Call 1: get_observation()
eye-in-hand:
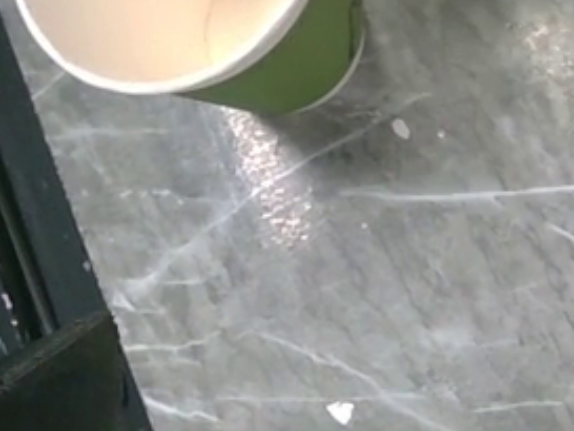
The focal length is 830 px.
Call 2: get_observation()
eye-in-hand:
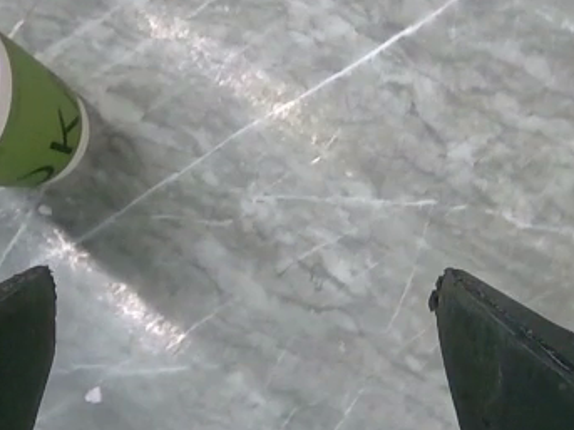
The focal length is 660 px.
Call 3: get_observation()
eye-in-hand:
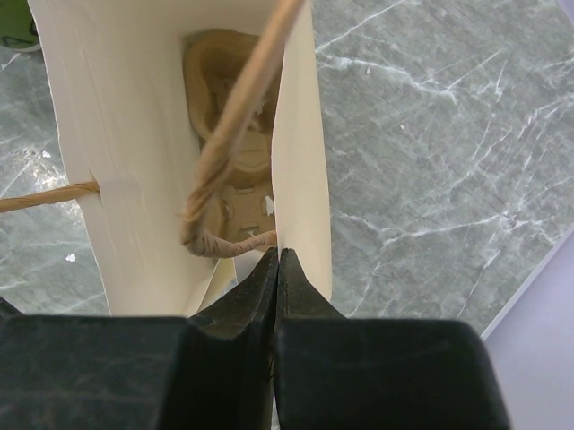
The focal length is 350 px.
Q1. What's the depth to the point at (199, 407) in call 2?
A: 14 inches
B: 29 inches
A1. A

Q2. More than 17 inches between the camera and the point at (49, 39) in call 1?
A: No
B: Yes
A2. A

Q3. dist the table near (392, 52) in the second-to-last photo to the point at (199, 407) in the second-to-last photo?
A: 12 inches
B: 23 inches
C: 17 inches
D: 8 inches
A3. D

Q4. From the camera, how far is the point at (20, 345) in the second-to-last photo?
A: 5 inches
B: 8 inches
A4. A

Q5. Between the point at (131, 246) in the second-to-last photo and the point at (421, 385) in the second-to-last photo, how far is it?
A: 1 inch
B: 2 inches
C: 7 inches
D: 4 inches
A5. C

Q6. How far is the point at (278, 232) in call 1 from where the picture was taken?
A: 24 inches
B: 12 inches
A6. B

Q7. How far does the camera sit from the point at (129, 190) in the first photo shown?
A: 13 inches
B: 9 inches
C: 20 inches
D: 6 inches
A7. A

